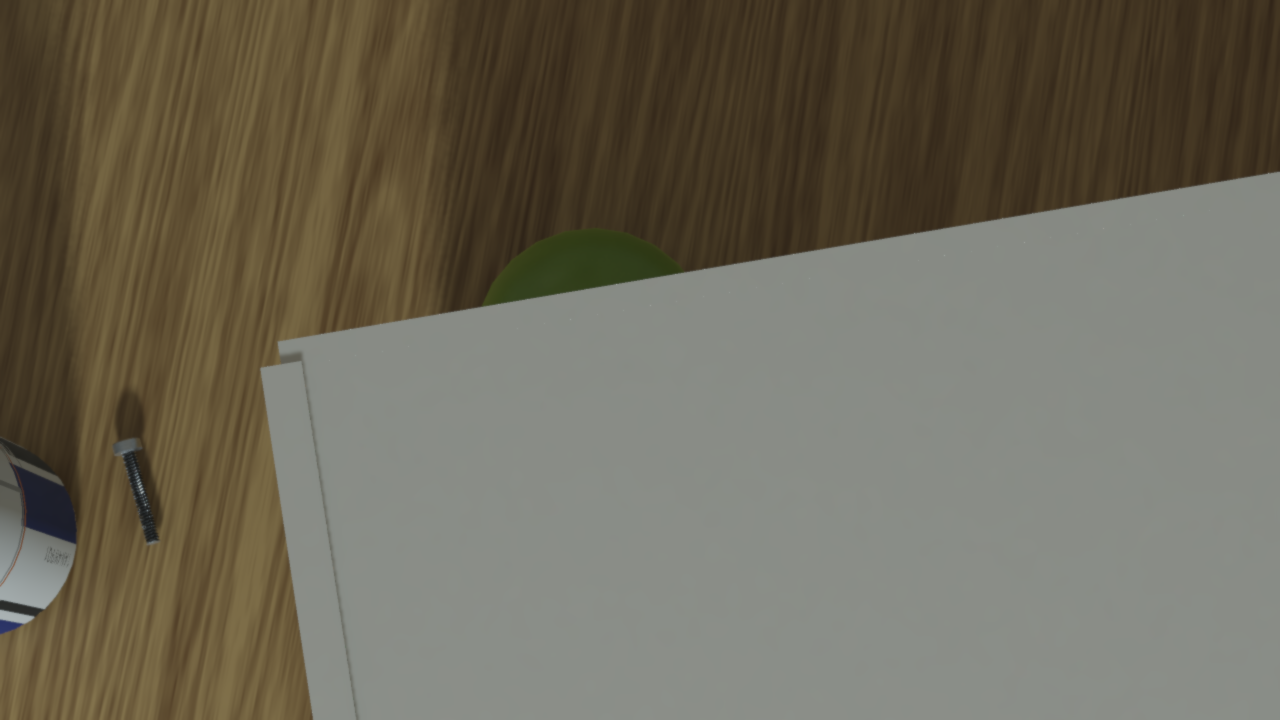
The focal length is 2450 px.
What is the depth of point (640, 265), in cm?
61.6
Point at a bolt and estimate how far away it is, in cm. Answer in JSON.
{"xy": [137, 486], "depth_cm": 65.2}
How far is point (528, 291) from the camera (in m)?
0.61
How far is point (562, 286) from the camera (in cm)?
61.0
